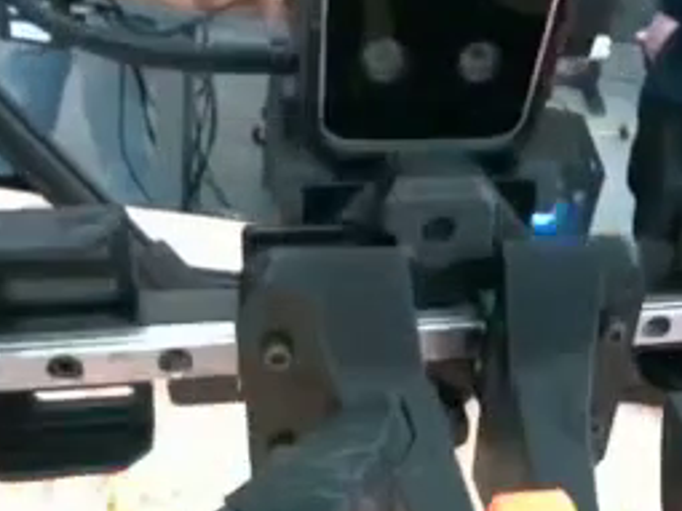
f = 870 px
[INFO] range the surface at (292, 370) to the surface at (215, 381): 29 mm
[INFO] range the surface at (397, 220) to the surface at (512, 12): 45 mm
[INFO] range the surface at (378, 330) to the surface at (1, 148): 417 mm
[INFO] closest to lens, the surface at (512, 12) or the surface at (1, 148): the surface at (512, 12)
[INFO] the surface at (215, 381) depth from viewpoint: 181 mm
